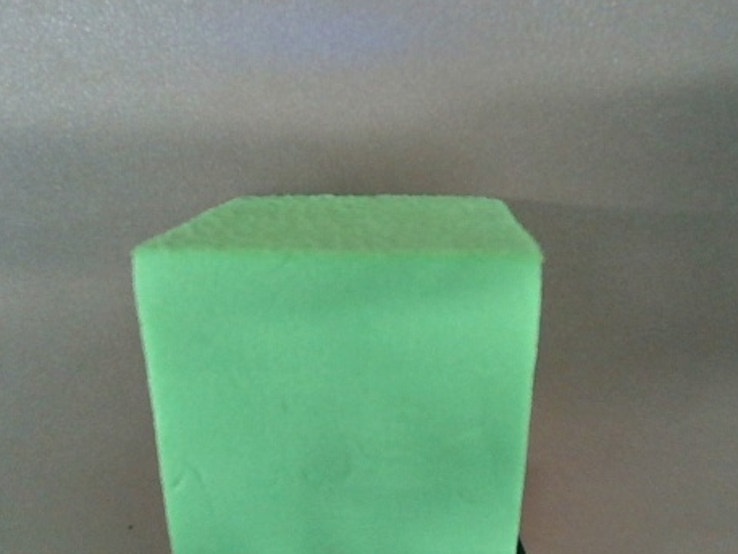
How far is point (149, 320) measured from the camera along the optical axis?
0.09m

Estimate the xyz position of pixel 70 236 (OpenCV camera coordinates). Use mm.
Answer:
(-71, -9, 154)

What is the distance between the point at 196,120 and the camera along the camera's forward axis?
0.14 meters

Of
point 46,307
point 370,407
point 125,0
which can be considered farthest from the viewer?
point 46,307

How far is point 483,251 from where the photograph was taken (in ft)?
0.28

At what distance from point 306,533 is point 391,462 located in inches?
0.78

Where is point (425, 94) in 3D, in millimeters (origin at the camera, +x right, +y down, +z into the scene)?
(12, -39, 136)

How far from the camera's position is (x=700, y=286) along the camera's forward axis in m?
0.15

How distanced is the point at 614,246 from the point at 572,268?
11 millimetres

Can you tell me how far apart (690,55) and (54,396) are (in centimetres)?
17.4

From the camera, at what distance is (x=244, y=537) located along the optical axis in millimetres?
101

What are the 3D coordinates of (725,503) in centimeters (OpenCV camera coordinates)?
(9.9, 6.3, 16.4)

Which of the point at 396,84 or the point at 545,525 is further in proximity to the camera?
the point at 545,525

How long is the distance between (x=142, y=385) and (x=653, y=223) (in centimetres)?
13.3

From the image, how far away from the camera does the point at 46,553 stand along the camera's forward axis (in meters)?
0.19

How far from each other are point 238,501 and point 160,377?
24 millimetres

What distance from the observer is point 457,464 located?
0.311 ft

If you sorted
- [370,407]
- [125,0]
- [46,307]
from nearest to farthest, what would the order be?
[370,407]
[125,0]
[46,307]

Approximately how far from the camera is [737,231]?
5.55 inches

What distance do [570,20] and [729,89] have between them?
38 millimetres

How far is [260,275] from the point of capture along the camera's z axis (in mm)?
87

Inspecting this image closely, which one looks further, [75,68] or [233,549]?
[75,68]
